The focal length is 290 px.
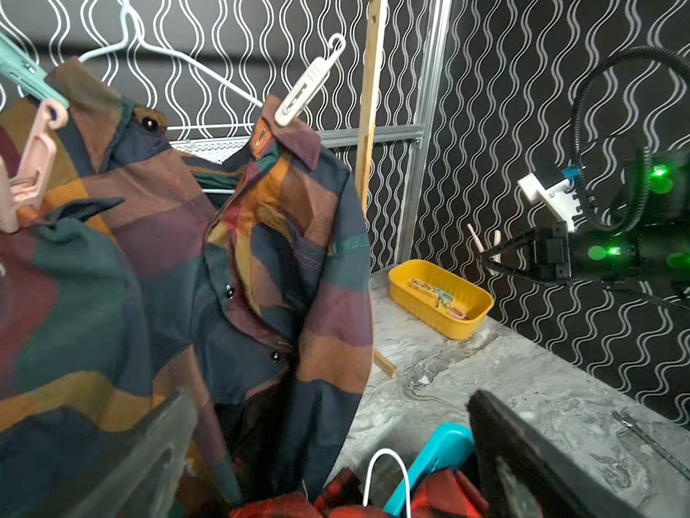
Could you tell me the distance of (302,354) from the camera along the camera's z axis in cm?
28.9

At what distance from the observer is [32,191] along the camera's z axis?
150 mm

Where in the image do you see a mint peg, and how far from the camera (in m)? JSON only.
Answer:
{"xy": [10, 68], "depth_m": 0.199}

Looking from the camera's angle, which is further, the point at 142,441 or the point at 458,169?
the point at 458,169

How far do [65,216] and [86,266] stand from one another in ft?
0.136

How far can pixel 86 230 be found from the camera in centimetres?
15.4

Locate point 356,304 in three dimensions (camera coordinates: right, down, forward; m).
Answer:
(0.010, 0.039, 0.276)

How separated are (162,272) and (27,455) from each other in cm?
13.7

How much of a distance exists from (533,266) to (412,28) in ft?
1.992

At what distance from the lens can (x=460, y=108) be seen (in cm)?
73.2

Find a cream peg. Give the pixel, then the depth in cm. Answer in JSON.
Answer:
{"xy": [306, 85], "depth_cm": 22.3}

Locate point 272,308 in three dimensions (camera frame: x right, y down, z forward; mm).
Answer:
(-88, 55, 350)

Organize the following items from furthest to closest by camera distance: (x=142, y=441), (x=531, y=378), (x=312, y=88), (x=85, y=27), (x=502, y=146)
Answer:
(x=502, y=146) → (x=531, y=378) → (x=85, y=27) → (x=312, y=88) → (x=142, y=441)

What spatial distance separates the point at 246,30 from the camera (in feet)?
1.506

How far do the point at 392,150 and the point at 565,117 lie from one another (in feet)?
1.223

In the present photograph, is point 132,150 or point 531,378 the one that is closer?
point 132,150

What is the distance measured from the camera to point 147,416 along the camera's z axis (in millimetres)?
80

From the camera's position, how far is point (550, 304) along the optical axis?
2.310 ft

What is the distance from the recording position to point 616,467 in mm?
492
